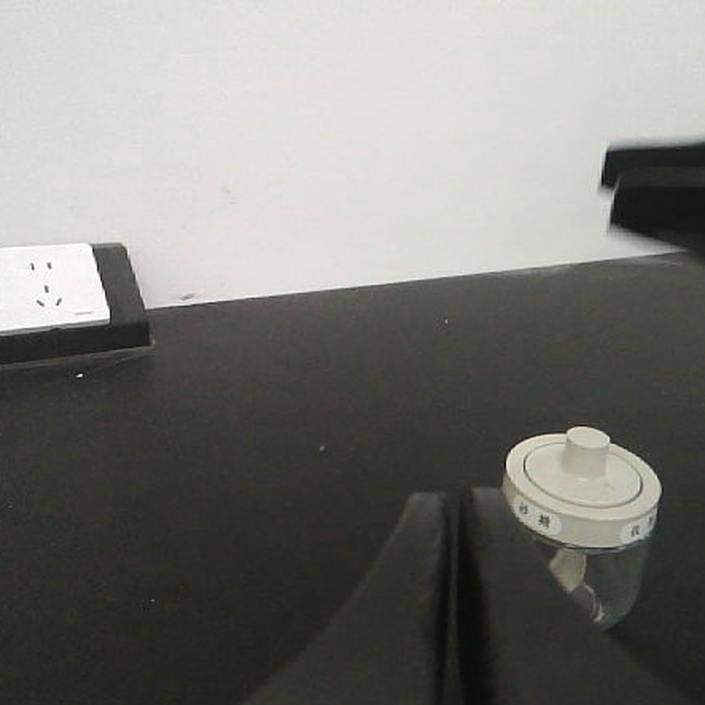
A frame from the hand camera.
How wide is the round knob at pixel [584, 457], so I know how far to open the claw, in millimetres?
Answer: 21 mm
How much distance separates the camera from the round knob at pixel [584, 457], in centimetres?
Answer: 38.6 cm
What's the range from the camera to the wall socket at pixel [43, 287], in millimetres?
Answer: 650 mm
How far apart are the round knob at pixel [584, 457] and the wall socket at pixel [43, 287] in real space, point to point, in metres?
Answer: 0.494 m
